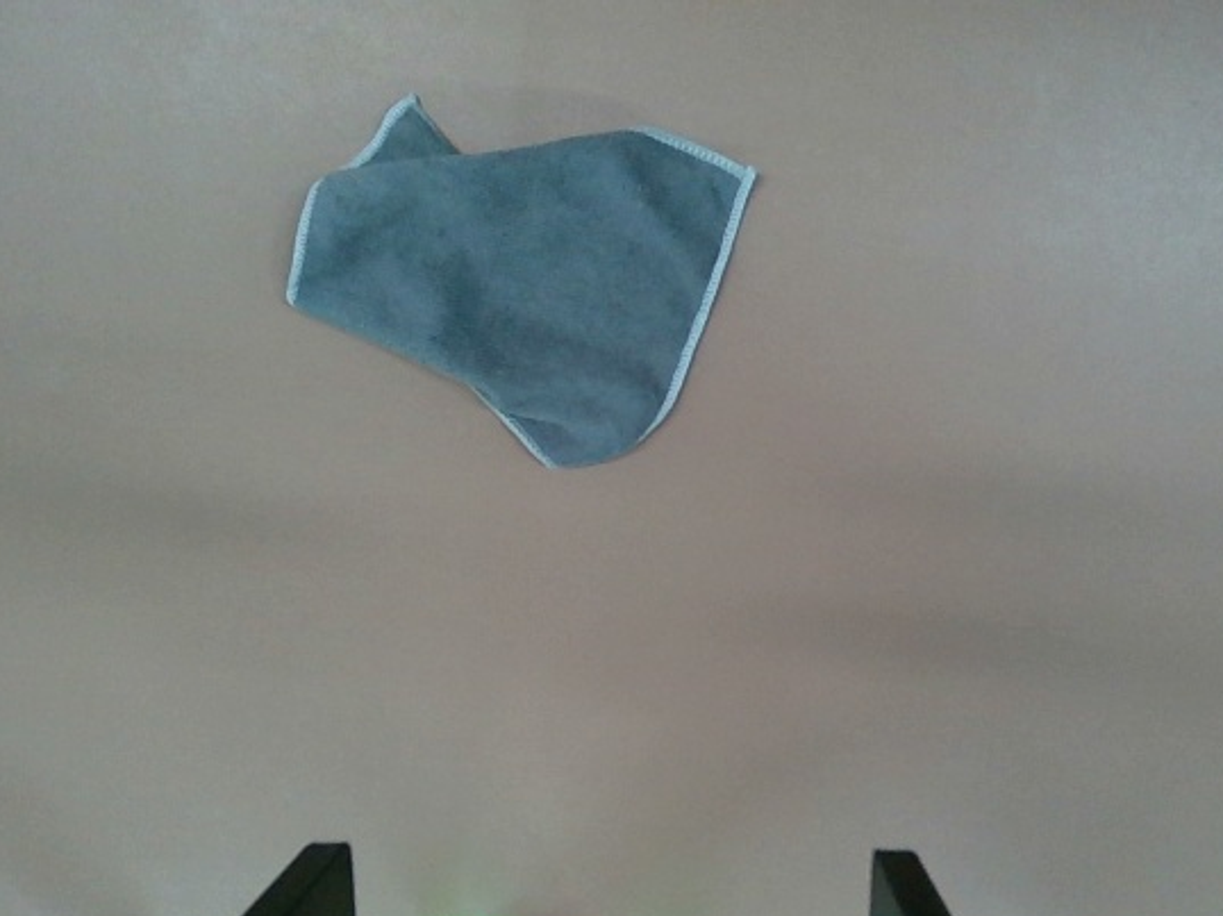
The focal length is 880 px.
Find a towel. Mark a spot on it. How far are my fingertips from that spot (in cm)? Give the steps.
Where the fingertips would meet: pixel (620, 869), depth ≈ 16.4 cm
Towel: pixel (548, 273), depth ≈ 53.3 cm
Forward = object depth - fingertip depth = 53.3 - 16.4 = 36.9 cm
Right of the fingertips ≈ -6.8 cm
Down from the fingertips ≈ -22.7 cm
Distance = √(forward² + right² + down²) = √(36.9² + (-6.8)² + (-22.7)²) = 43.9 cm
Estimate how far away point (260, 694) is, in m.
0.63
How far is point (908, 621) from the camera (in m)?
0.62
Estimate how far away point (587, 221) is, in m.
0.52
